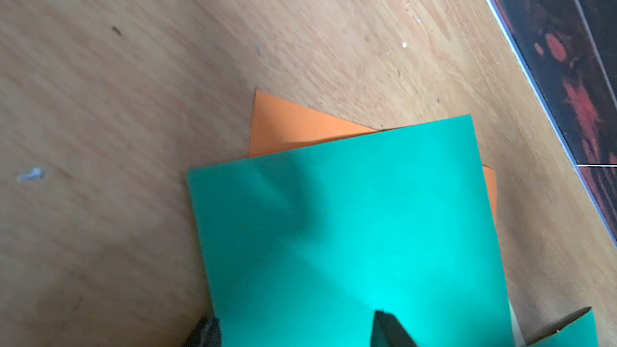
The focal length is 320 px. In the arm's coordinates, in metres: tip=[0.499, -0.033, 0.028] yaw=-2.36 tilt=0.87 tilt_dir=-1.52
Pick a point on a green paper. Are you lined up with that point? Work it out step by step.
Green paper: pixel (348, 228)
Going straight down, the gripper lands at: (260, 313)
Gap right in the picture ~ 0.042 m
Gap up in the picture ~ 0.023 m
Picture right, in the arm's axes = (cos(yaw), sin(yaw)) = (cos(-2.36), sin(-2.36)) = (-0.710, -0.704)
Picture up, in the arm's axes = (-sin(yaw), cos(yaw)) = (0.704, -0.710)
Move = gap right * picture right + gap up * picture up = 0.042 * (-0.710, -0.704) + 0.023 * (0.704, -0.710) = (-0.014, -0.046) m
New position = tip + move = (0.499, -0.033) + (-0.014, -0.046) = (0.485, -0.079) m
Length of the move = sqrt((-0.014)**2 + (-0.046)**2) = 0.048 m
Lined up (within 0.02 m)? 0.048 >= 0.02, so no
